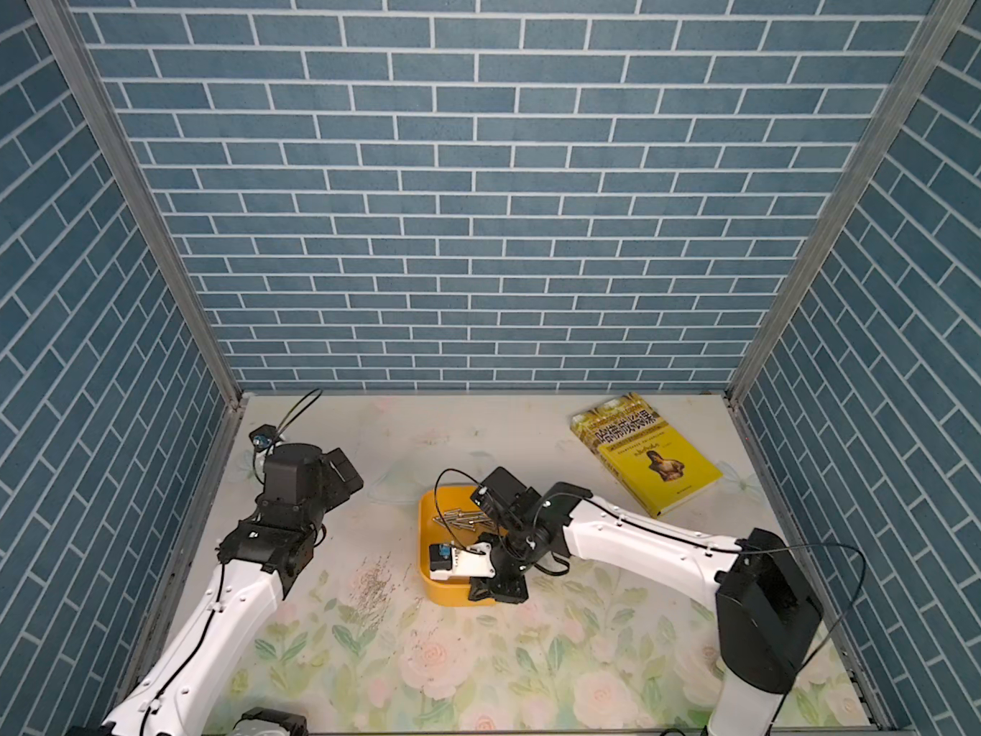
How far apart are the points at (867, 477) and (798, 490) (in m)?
0.191
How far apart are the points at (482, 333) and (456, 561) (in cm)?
57.8
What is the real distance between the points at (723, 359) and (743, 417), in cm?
16.1
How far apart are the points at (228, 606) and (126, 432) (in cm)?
54.3
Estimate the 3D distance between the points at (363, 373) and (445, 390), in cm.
19.9
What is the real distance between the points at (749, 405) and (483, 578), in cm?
85.3
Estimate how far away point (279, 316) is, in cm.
111.1
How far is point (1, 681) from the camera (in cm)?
63.7
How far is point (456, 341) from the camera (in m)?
1.159
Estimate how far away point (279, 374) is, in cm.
123.7
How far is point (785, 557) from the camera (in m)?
0.496
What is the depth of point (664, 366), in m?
1.227
